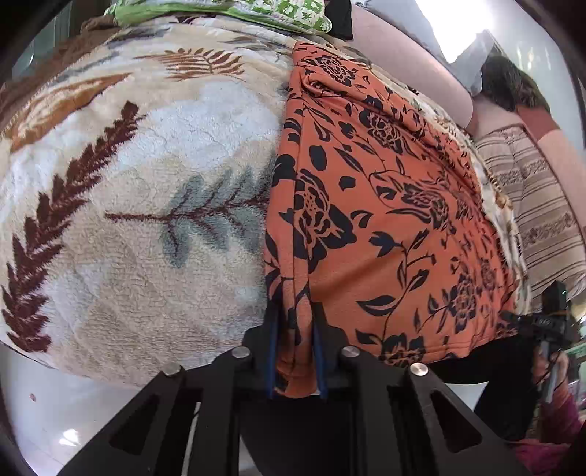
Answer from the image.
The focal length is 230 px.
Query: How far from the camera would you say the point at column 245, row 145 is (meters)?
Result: 0.147 m or so.
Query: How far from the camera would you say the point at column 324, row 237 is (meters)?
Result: 0.145 m or so.
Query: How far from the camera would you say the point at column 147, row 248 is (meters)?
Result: 0.104 m or so.
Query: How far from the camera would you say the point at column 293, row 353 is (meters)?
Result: 0.103 m or so.
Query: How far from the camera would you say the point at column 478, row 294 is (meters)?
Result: 0.217 m or so.
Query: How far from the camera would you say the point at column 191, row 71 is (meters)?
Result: 0.171 m or so.
